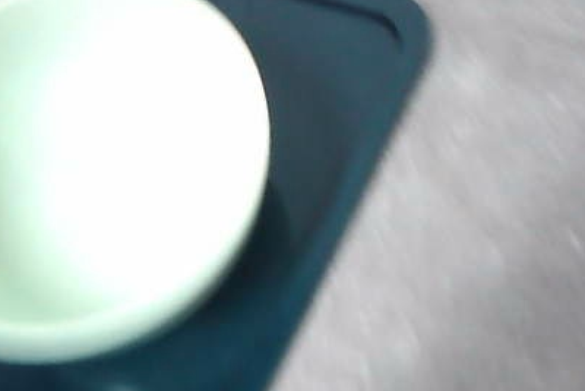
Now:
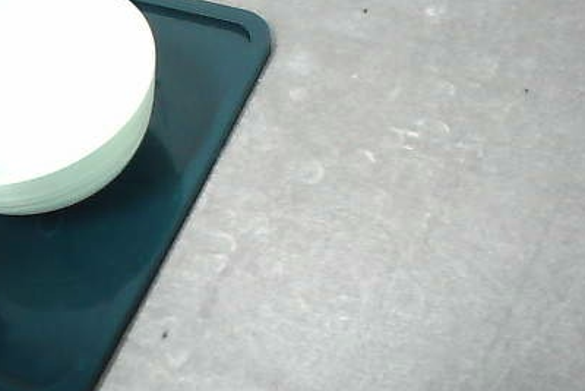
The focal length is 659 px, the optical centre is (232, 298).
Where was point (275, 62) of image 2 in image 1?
[435, 75]
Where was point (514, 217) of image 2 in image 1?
out of view
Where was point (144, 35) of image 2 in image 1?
[251, 87]
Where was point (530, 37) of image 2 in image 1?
out of view
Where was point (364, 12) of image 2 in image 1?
out of view
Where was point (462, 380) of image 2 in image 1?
out of view
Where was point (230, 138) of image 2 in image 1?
[364, 202]
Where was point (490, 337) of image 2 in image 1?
out of view
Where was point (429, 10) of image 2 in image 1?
out of view
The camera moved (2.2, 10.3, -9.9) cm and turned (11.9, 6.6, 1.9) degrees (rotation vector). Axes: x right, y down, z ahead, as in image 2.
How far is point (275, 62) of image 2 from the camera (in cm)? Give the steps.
Match in image 1: (435, 75)
Lens distortion: small
Corrected for the turn = (435, 75) rotated by (-11.9, -6.6, -1.9) degrees = (342, 219)
Shift in y = 219 - 62 = 157 px
Pixels from centre = 219 - 298 = -79 px
Depth = (focal length * move down - pixels from centre * move ahead) / shift = (659 * 10.3 - (-79) * (-9.9)) / 157 = (6787.7 - 782.1) / 157 = 6005.6 / 157 = 38.3 cm
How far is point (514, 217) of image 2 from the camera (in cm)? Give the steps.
Match in image 1: out of view, so can't triangulate
Depth ≈ 32.5 cm
